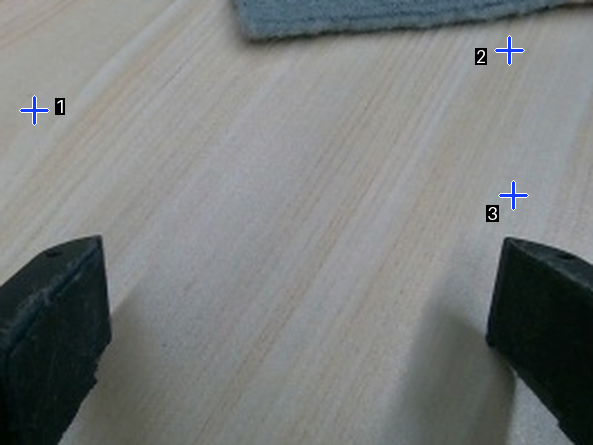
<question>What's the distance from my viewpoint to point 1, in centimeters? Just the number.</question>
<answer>12.6</answer>
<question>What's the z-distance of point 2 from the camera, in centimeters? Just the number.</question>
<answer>15.1</answer>
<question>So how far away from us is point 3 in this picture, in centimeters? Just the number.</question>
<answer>12.4</answer>
